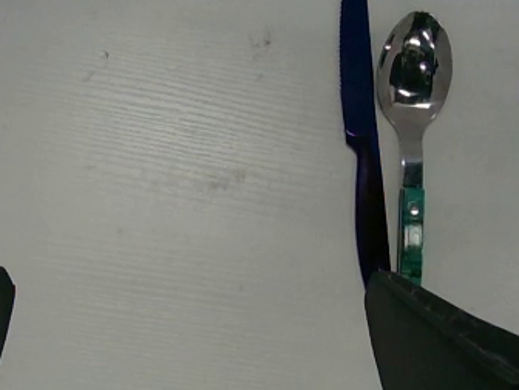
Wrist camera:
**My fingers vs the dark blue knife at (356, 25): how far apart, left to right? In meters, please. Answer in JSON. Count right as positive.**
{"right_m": 0.089}

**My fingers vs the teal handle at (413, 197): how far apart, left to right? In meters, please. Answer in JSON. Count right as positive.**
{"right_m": 0.116}

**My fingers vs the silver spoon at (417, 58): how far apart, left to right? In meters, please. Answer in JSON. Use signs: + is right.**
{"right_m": 0.117}

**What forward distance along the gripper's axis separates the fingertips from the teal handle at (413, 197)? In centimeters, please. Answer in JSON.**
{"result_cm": 13.6}

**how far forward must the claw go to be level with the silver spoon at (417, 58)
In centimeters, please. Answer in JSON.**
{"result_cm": 19.0}

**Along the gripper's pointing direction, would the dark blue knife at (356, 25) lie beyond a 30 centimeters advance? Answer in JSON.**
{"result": false}

